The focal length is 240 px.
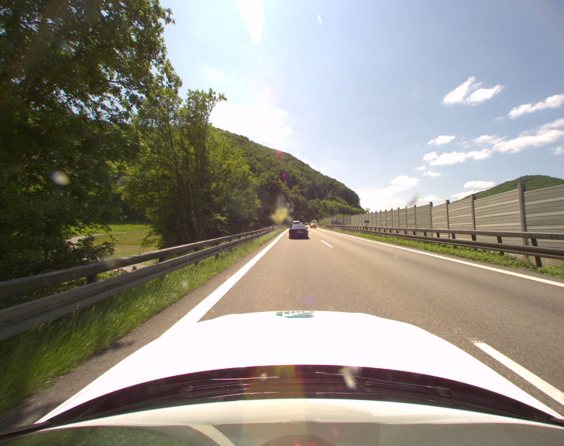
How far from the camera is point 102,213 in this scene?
17.1 feet

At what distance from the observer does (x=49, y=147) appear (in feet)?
14.2

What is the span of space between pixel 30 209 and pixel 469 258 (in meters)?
12.8

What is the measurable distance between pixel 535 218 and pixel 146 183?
73.5 ft

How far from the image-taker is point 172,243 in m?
20.6

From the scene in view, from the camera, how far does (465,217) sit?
47.5 ft

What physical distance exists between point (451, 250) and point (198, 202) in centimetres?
1700

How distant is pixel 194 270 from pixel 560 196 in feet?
42.1

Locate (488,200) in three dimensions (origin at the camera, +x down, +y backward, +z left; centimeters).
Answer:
(-114, -1196, -1093)

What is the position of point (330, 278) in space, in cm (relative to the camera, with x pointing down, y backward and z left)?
(149, -638, -134)

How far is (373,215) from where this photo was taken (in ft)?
123

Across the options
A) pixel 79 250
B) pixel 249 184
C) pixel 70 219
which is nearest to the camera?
pixel 70 219

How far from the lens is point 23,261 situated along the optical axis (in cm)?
366

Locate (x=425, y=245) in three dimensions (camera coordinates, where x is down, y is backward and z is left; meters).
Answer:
(1.26, -13.04, -8.15)

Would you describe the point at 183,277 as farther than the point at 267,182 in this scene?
No

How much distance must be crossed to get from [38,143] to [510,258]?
13495mm

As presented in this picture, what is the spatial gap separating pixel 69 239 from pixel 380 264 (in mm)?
8428

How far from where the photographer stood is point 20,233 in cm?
393

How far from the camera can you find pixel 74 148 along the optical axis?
4602 millimetres

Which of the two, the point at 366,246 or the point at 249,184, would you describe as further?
the point at 249,184

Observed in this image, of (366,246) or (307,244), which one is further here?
(307,244)

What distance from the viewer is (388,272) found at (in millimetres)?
7029

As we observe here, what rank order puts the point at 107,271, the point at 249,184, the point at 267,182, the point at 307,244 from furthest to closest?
the point at 267,182
the point at 249,184
the point at 307,244
the point at 107,271
